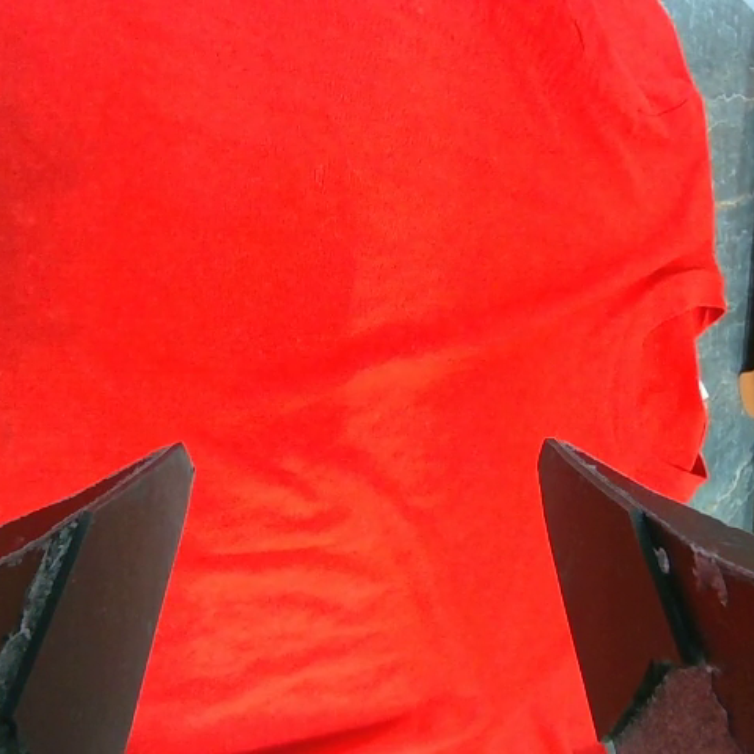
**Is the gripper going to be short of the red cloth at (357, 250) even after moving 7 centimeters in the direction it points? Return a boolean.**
True

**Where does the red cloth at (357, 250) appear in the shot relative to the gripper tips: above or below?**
Above

